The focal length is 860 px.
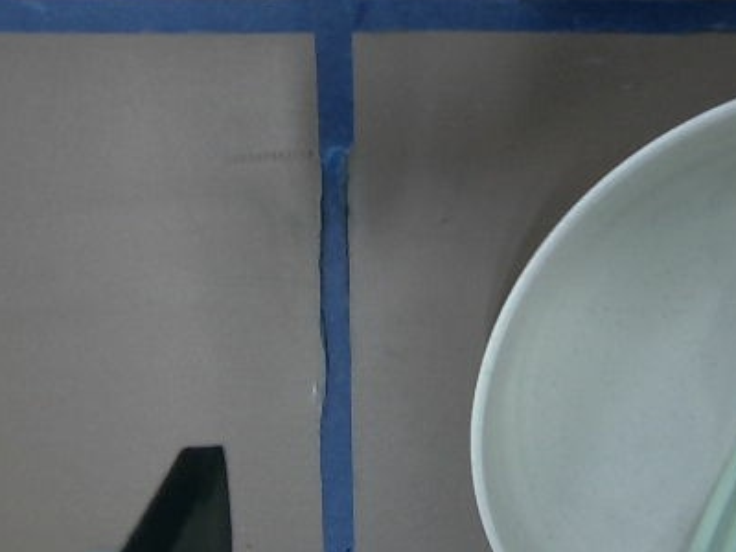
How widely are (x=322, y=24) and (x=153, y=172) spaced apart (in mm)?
63

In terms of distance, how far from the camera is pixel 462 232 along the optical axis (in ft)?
0.796

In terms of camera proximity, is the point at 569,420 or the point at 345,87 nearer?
the point at 345,87

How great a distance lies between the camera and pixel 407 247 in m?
0.245

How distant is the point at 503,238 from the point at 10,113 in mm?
139

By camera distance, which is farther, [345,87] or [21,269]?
[21,269]

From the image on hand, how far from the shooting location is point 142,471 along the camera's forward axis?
27.7cm

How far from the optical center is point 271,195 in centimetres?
24.3

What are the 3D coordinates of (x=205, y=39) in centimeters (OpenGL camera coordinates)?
(-4.3, 6.2, -22.9)

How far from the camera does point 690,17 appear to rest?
0.218 meters

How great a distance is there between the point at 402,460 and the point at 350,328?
0.155ft

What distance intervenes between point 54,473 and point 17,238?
0.078 meters

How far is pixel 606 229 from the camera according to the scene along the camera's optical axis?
0.239 meters

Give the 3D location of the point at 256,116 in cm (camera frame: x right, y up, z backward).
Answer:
(-3.0, 4.3, -23.5)

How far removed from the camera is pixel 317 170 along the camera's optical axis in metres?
0.239

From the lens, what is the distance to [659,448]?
0.861 ft

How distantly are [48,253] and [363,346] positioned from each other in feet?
0.309

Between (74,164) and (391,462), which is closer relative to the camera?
(74,164)

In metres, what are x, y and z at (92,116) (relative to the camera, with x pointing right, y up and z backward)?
(-0.075, 0.043, -0.238)

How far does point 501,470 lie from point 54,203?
151mm

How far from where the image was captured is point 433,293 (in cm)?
25.0
